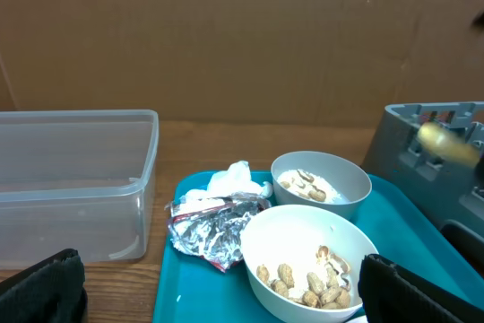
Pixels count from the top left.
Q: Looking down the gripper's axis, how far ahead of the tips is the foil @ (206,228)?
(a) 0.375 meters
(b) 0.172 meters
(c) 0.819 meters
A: (b) 0.172 meters
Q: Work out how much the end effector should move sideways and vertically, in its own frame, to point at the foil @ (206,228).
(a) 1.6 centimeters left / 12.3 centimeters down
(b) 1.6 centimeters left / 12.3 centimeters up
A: (a) 1.6 centimeters left / 12.3 centimeters down
